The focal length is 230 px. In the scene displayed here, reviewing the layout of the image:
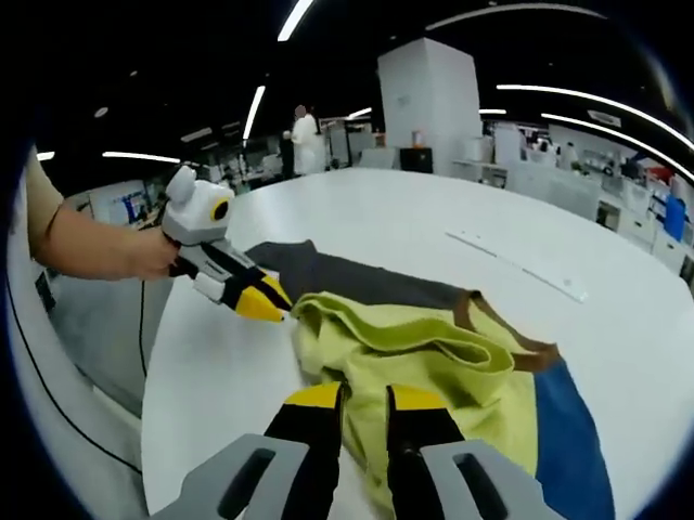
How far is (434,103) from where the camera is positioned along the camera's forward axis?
207.9 centimetres

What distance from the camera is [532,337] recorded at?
0.19 m

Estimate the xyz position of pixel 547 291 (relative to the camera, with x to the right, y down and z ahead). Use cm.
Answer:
(26.8, 2.1, 24.4)

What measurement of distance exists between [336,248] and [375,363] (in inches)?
11.69

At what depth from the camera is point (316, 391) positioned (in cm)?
8.6

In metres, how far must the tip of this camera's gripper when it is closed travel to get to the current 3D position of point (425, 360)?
0.05

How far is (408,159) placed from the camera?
2537 mm

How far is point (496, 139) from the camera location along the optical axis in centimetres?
170.5

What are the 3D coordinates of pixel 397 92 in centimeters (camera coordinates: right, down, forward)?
(56.7, -262.7, 245.4)

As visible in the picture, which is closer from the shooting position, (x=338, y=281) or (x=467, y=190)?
(x=338, y=281)

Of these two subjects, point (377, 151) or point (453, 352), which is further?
point (377, 151)

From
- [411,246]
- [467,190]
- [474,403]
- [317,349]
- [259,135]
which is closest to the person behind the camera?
[474,403]

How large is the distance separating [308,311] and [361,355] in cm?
7.5

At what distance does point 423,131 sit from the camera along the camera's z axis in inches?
94.88

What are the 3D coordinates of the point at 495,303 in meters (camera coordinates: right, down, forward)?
(0.169, 0.033, 0.246)

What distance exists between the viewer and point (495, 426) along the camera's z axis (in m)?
0.12

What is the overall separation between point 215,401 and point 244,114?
6.19 m

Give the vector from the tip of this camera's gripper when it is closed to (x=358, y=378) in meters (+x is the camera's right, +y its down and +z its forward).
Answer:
(-0.011, 0.013, 0.016)

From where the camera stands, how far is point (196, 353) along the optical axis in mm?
223

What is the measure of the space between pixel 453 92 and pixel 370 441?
135.37 inches

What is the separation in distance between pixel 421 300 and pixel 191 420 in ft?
0.94

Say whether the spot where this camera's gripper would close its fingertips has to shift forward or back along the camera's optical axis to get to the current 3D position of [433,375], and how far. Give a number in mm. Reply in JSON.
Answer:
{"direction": "forward", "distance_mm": 22}

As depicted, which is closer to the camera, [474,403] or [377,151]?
[474,403]

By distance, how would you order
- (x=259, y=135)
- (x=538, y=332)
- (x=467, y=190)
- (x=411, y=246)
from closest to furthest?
(x=538, y=332), (x=411, y=246), (x=467, y=190), (x=259, y=135)

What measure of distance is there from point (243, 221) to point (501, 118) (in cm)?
640.4

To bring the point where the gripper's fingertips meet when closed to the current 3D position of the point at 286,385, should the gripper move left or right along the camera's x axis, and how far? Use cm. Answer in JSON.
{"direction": "left", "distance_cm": 7.6}

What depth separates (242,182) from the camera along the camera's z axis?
14.408 feet
